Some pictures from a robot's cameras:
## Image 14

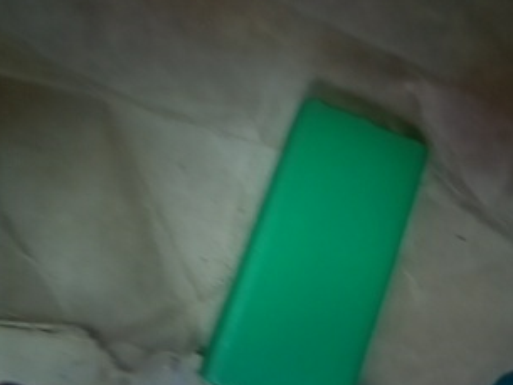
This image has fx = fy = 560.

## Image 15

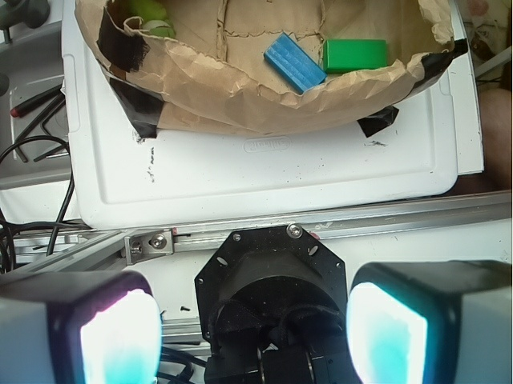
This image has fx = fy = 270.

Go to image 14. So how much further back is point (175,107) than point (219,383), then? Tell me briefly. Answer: Estimated 2.7 centimeters.
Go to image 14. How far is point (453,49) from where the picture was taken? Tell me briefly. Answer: About 11.0 centimeters from the camera.
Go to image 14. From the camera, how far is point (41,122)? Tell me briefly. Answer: Approximately 12.8 centimeters.
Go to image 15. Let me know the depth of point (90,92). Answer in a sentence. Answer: That's 29.4 centimeters.
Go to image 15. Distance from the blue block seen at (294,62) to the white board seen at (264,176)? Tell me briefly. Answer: Roughly 12.3 centimeters.
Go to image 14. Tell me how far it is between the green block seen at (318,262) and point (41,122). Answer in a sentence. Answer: I'd say 7.1 centimeters.
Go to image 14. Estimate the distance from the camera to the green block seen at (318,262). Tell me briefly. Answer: Somewhere near 11.6 centimeters.
